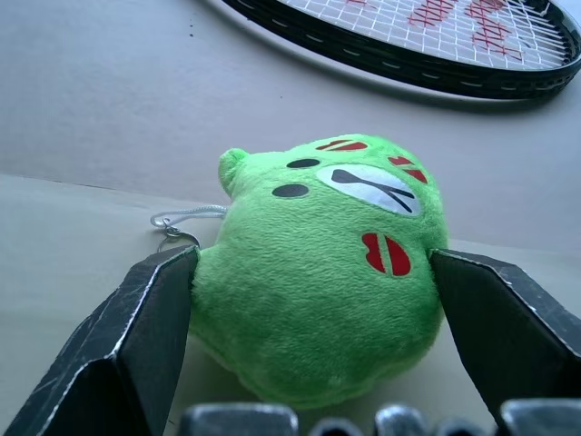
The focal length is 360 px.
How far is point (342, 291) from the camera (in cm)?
8.3
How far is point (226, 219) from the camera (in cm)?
10.7
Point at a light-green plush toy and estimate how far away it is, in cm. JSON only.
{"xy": [323, 262], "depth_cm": 8.5}
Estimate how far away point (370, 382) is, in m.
0.09
